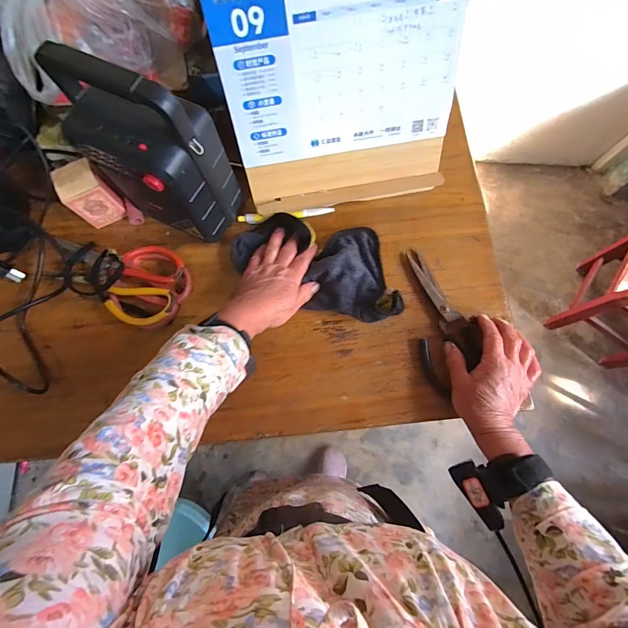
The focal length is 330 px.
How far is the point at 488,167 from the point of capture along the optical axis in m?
1.38

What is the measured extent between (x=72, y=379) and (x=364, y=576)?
431mm

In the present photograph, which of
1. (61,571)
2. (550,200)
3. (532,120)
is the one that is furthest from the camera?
(550,200)

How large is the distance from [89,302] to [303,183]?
0.34 m

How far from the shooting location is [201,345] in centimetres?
30.3

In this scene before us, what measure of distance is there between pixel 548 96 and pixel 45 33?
1438mm

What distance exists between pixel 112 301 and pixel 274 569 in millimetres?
387

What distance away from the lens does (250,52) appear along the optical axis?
342 millimetres

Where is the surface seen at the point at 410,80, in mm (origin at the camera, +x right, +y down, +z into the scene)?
(110, -265, 375)

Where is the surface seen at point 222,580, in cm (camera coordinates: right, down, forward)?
(-5.1, 14.9, 18.5)

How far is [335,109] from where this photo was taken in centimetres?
38.8

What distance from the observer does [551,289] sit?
1.28 metres

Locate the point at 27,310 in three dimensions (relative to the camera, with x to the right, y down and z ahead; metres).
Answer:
(-0.385, -0.005, 0.443)

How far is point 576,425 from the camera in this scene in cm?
116.3

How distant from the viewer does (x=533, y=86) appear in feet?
3.80

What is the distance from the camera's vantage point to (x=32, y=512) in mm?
176

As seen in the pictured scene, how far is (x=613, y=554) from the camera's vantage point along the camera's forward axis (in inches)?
10.82

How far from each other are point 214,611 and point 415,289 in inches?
15.25

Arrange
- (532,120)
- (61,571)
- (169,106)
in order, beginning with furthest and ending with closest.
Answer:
(532,120) > (169,106) > (61,571)

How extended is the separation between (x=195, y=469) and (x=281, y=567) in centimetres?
92.9

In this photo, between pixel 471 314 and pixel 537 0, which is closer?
pixel 471 314

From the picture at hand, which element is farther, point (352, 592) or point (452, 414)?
point (452, 414)
